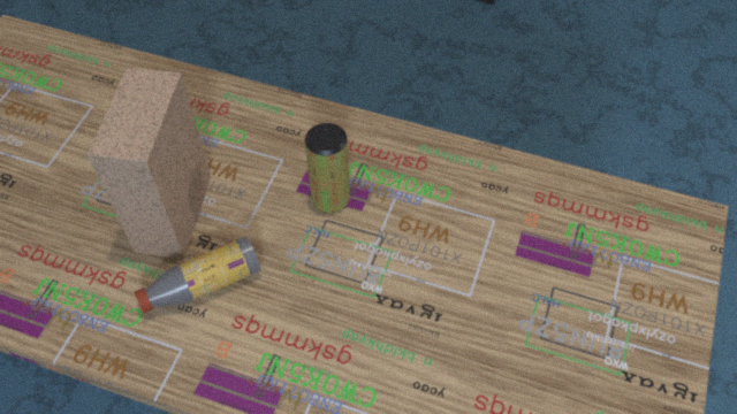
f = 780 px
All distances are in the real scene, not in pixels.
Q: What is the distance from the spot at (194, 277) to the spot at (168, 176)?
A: 129 millimeters
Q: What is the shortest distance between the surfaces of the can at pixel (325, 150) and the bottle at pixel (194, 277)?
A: 108 millimeters
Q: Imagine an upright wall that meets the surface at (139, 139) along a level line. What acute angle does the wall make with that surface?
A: 90°
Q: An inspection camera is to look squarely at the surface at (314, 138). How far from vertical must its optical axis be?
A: 1°
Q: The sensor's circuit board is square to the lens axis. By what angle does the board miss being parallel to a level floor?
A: 35°
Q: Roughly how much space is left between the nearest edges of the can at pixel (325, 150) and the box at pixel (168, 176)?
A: 147 millimeters
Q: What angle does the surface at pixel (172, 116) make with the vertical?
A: 0°
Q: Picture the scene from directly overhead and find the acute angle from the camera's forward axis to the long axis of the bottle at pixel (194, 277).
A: 63°
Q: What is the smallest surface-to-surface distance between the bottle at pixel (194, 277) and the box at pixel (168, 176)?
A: 25 millimeters
